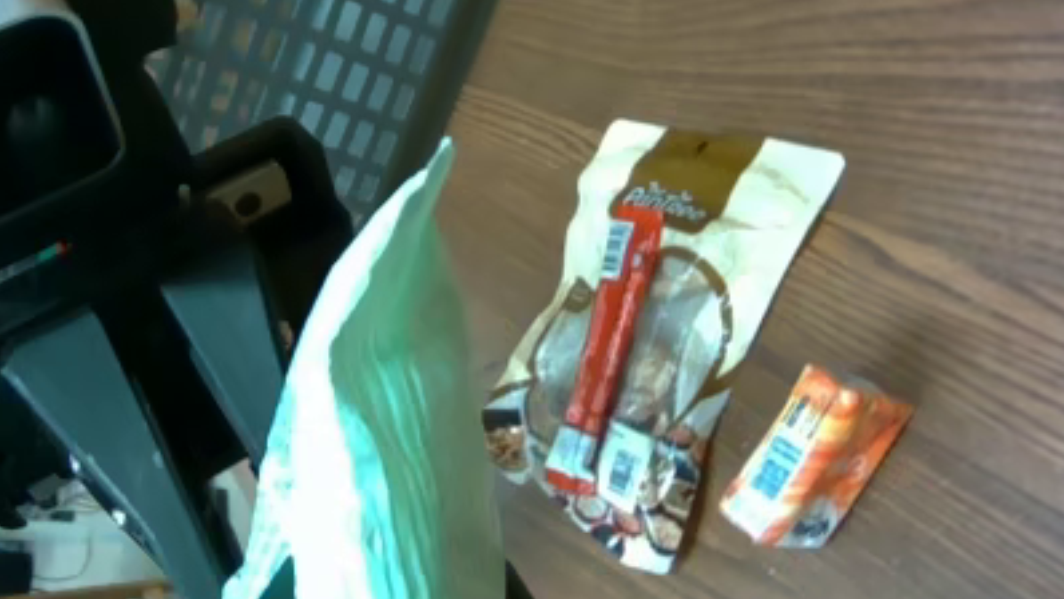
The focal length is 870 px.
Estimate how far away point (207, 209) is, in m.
0.181
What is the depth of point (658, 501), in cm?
42.8
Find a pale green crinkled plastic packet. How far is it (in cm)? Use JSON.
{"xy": [375, 509], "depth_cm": 7.2}
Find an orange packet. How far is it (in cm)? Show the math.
Location: (838, 423)
Opposite edges: (760, 544), (864, 382)
Size in the image = sqrt((864 - 760)^2 + (544 - 382)^2) = 193 px
True size: about 7.7 cm
Distance = focal length * true size / size in the image = 870 * 7.7 / 193 = 34.7 cm
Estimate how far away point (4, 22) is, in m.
0.120
